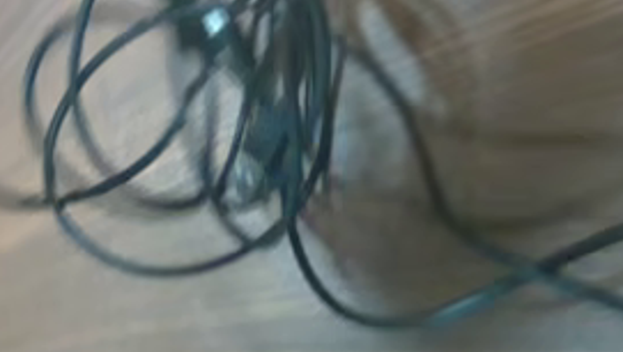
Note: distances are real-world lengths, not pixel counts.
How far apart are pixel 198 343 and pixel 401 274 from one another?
0.125 metres

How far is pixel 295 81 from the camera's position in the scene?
0.893ft

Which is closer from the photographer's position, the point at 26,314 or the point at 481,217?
the point at 481,217

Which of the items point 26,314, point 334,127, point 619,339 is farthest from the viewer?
point 26,314

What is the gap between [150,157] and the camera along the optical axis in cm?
36.0

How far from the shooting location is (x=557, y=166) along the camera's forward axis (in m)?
0.194

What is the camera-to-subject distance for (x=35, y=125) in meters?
0.475

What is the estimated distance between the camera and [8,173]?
51.0cm

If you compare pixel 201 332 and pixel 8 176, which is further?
pixel 8 176

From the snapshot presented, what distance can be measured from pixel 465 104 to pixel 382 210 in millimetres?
45

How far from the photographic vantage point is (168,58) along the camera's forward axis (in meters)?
0.350

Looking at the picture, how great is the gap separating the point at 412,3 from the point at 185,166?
0.142 meters

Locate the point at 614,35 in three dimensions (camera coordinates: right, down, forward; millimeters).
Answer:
(75, -35, 183)

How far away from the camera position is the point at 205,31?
12.75 inches

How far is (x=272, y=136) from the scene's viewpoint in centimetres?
28.3

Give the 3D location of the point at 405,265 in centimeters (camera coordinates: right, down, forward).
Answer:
(3.0, 2.8, 23.3)

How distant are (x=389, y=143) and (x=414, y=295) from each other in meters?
0.049

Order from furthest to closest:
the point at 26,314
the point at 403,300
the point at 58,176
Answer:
the point at 26,314 → the point at 58,176 → the point at 403,300

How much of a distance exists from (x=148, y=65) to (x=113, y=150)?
53 millimetres

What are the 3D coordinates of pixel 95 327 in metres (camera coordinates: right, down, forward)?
(-0.116, 0.082, 0.403)

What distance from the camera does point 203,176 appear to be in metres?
0.324

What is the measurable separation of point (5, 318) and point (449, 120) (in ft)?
1.307

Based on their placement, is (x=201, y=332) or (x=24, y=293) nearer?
(x=201, y=332)
